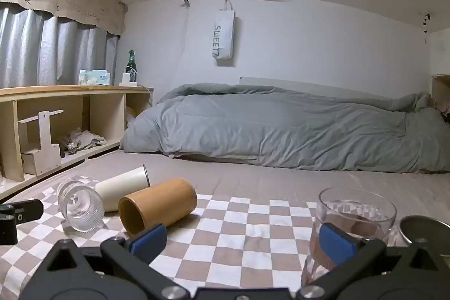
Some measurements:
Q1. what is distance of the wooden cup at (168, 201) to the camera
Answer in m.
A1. ~0.354 m

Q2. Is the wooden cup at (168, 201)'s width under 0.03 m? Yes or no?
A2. no

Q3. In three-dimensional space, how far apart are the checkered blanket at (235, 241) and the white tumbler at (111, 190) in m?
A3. ~0.242 m

